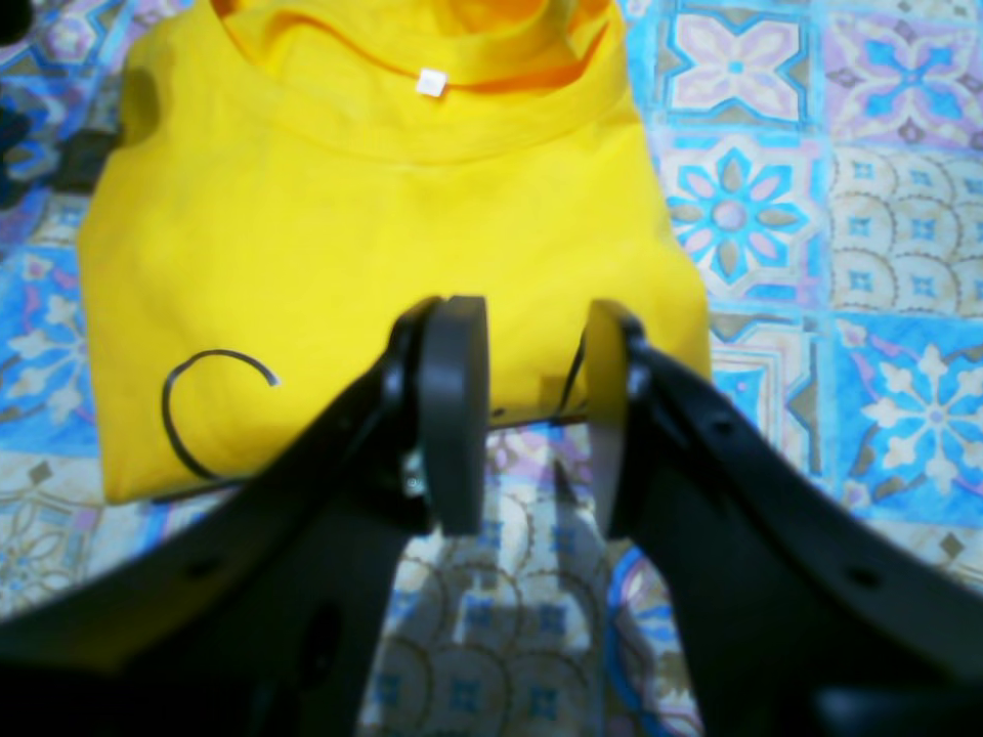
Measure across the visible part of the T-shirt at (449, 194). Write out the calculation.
Physical size ≈ 24.4 cm
Opposite edges: (81, 266), (649, 156)
Size in pixels = √((649 - 81)² + (266 - 156)²) = 579 px
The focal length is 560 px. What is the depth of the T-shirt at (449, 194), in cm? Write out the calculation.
Distance from the camera = focal length × physical size / size in pixels = 560 × 24.4 / 579 = 23.6 cm
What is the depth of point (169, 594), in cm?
5.3
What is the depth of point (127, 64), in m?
0.260
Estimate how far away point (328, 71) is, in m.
0.248
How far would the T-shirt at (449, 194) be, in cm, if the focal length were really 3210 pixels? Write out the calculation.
Distance from the camera = focal length × physical size / size in pixels = 3210 × 24.4 / 579 = 135.3 cm
